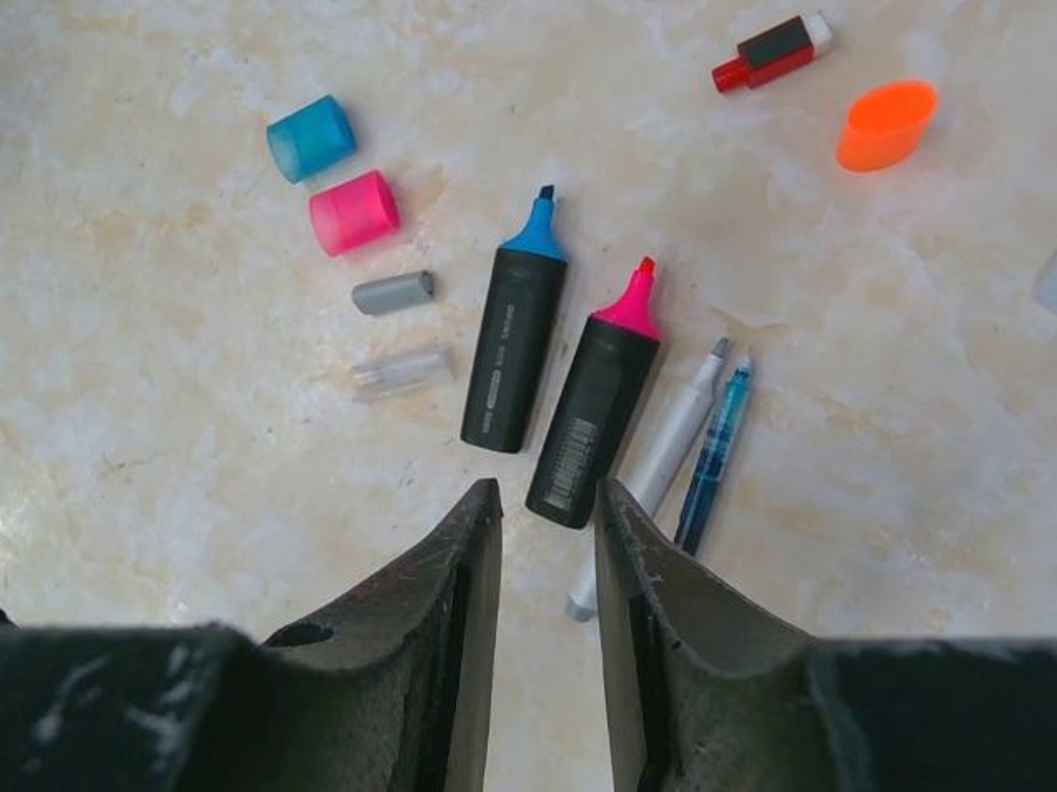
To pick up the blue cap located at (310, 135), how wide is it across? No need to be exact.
Approximately 3 cm
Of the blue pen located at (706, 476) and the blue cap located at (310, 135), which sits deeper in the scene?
The blue cap
